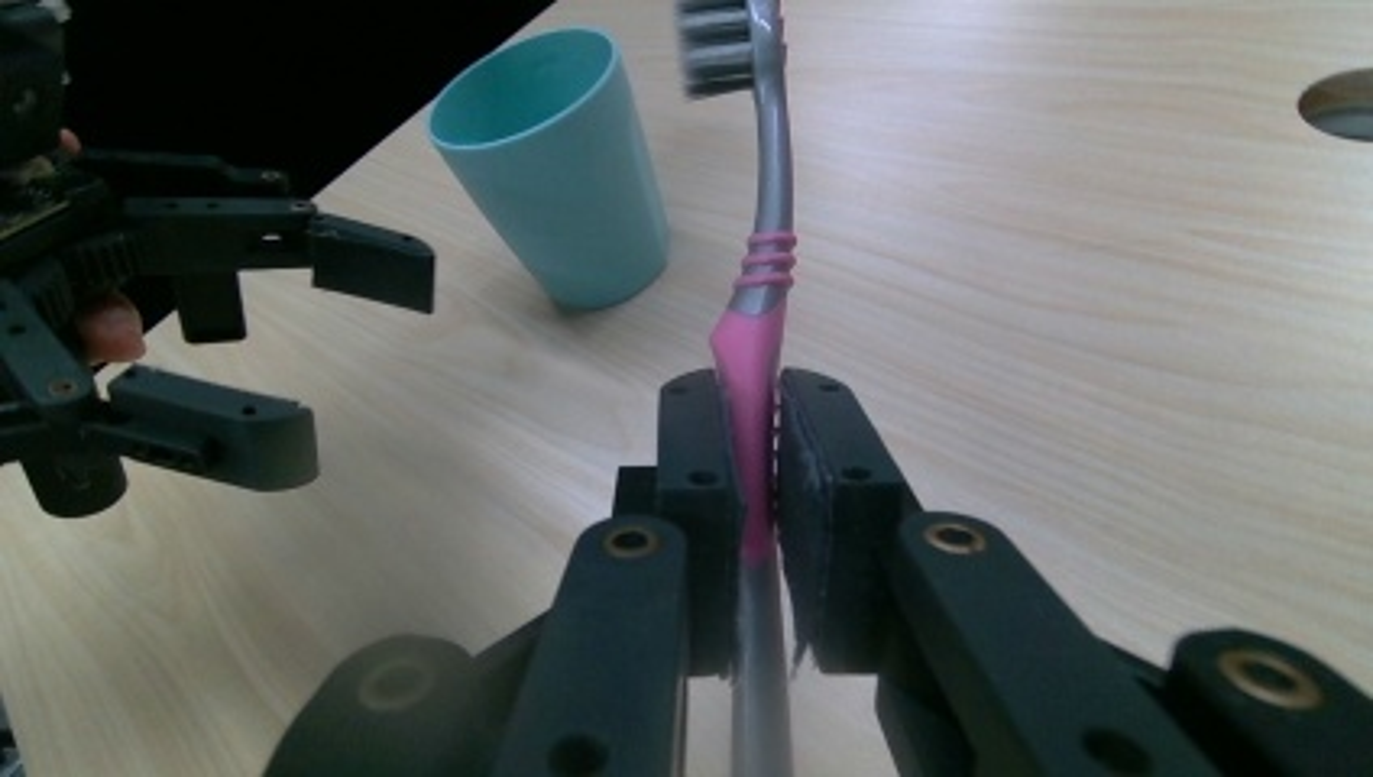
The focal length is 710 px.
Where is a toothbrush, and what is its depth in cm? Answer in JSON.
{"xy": [723, 43], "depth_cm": 11.2}
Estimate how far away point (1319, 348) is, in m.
0.228
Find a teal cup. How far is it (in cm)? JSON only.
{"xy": [535, 134], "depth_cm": 26.3}
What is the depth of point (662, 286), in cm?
34.0
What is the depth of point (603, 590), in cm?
6.0
